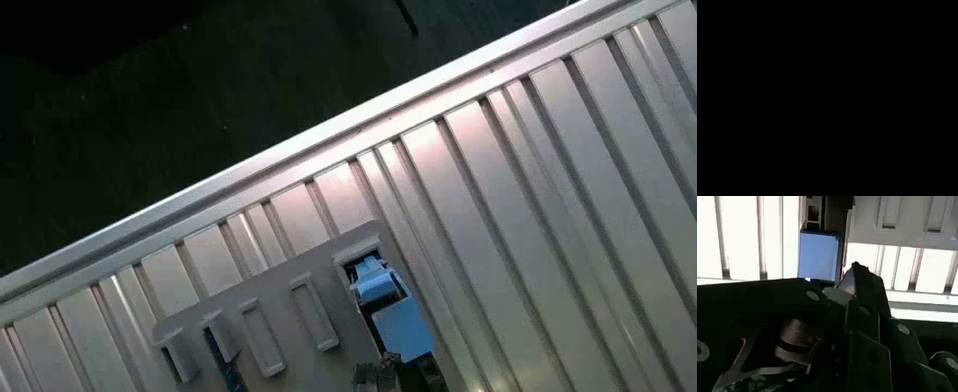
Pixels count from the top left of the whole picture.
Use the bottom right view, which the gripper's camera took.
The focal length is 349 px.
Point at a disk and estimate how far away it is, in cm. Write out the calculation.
Pixel: (819, 256)
Edge pixels: (799, 254), (838, 257)
Size in the image = √((838 - 799)² + (257 - 254)²) = 39 px
Real size ≈ 2.1 cm
Depth = focal length × real size / size in the image = 349 × 2.1 / 39 = 18.8 cm
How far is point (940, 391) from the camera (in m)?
0.093
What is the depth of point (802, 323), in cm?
10.8
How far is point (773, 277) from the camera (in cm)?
36.9
